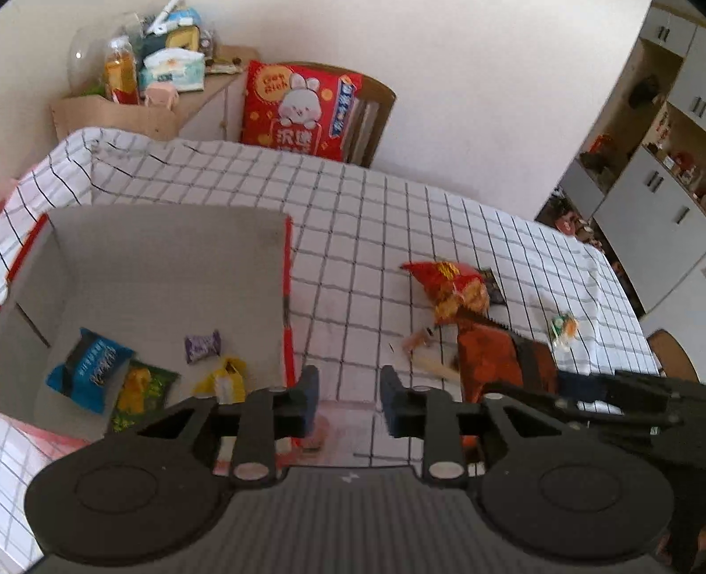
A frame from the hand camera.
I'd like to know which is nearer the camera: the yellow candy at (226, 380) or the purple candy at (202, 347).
the yellow candy

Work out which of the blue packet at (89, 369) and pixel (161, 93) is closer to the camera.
the blue packet at (89, 369)

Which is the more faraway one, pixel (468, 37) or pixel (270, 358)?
pixel (468, 37)

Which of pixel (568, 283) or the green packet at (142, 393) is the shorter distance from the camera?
the green packet at (142, 393)

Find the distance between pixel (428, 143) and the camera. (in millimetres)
1126 mm

